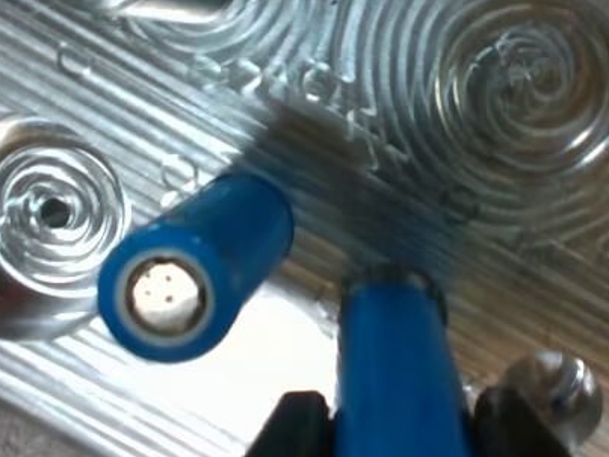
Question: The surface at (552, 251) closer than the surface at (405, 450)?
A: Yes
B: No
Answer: B

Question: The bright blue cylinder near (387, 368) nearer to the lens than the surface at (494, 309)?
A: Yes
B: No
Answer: A

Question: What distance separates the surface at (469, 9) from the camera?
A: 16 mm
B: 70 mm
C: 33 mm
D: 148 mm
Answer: D

